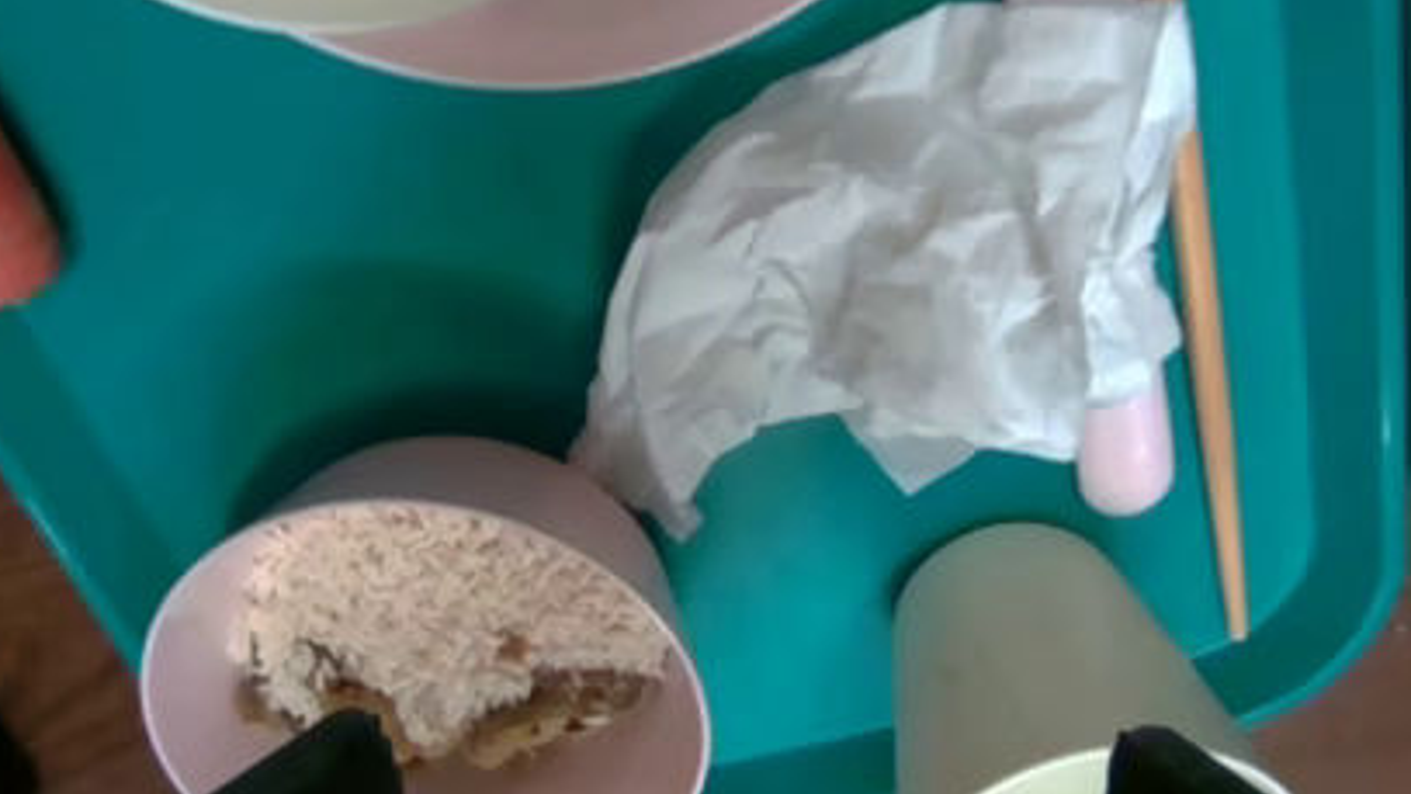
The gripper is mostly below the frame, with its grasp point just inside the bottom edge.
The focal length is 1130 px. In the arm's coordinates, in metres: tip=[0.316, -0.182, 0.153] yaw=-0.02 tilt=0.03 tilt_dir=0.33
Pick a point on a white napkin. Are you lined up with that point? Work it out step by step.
White napkin: at (885, 275)
Where the gripper would land: (735, 247)
Offset right in the picture: about 0.028 m
Offset up in the picture: about -0.003 m
Picture right, in the arm's axes = (cos(yaw), sin(yaw)) = (cos(-0.02), sin(-0.02)) = (1.000, -0.020)
Picture up, in the arm's axes = (-sin(yaw), cos(yaw)) = (0.020, 1.000)
Move = offset right * picture right + offset up * picture up = 0.028 * (1.000, -0.020) + (-0.003) * (0.020, 1.000) = (0.028, -0.004) m
Goal = tip + move = (0.316, -0.182) + (0.028, -0.004) = (0.344, -0.186) m
Distance to move = sqrt(0.028^2 + (-0.004)^2) = 0.028 m
Lined up (within 0.02 m)? 0.028 >= 0.02, so no
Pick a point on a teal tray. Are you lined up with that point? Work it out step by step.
Teal tray: at (247, 344)
Where the gripper would land: (735, 247)
Offset right in the picture: about -0.108 m
Offset up in the picture: about -0.031 m
Picture right, in the arm's axes = (cos(yaw), sin(yaw)) = (cos(-0.02), sin(-0.02)) = (1.000, -0.020)
Picture up, in the arm's axes = (-sin(yaw), cos(yaw)) = (0.020, 1.000)
Move = offset right * picture right + offset up * picture up = -0.108 * (1.000, -0.020) + (-0.031) * (0.020, 1.000) = (-0.109, -0.029) m
Goal = tip + move = (0.316, -0.182) + (-0.109, -0.029) = (0.207, -0.211) m
Distance to move = sqrt((-0.109)^2 + (-0.029)^2) = 0.113 m
Lined up (within 0.02 m)? 0.113 >= 0.02, so no
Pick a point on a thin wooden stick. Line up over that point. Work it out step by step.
Thin wooden stick: at (1218, 476)
Where the gripper would land: (735, 247)
Offset right in the picture: about 0.113 m
Offset up in the picture: about -0.064 m
Picture right, in the arm's axes = (cos(yaw), sin(yaw)) = (cos(-0.02), sin(-0.02)) = (1.000, -0.020)
Picture up, in the arm's axes = (-sin(yaw), cos(yaw)) = (0.020, 1.000)
Move = offset right * picture right + offset up * picture up = 0.113 * (1.000, -0.020) + (-0.064) * (0.020, 1.000) = (0.112, -0.066) m
Goal = tip + move = (0.316, -0.182) + (0.112, -0.066) = (0.428, -0.248) m
Distance to move = sqrt(0.112^2 + (-0.066)^2) = 0.130 m
Already lined up (within 0.02 m)? 0.130 >= 0.02, so no
